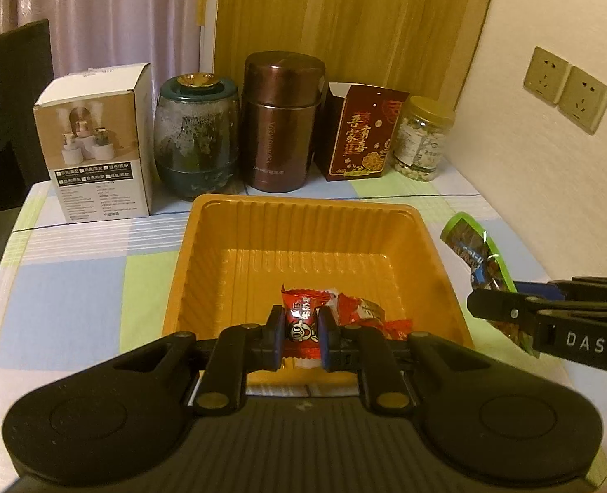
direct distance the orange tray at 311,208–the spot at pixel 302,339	23.2 centimeters.
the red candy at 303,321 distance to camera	14.6 centimeters.
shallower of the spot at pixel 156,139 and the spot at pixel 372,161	The spot at pixel 156,139.
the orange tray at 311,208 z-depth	35.7 centimeters.
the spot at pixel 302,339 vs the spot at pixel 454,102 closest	The spot at pixel 302,339.
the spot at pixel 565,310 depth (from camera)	11.0 centimeters.
